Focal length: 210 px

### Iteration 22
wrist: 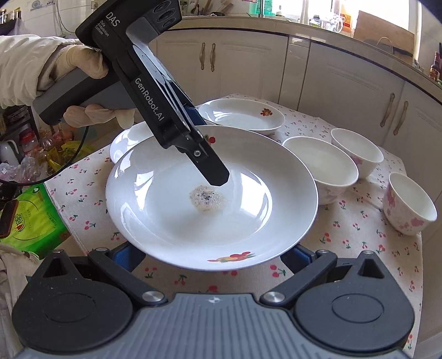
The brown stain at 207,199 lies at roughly 16.7 cm from the camera.
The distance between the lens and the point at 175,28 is 77.9 cm.
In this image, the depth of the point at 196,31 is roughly 76.8 cm.

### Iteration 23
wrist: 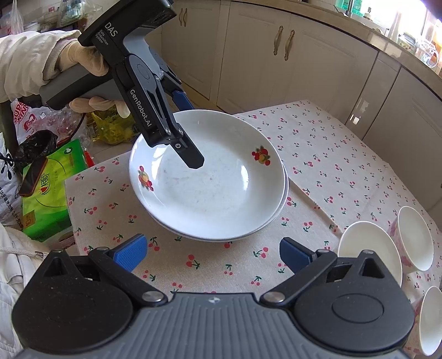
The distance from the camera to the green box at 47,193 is 47.5 cm.
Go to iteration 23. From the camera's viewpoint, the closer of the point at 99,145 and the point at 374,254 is the point at 374,254.
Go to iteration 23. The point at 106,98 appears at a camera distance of 18.9 cm.
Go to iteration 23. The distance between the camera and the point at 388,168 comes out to 35.4 cm.
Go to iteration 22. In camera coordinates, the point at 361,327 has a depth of 3.6 cm.
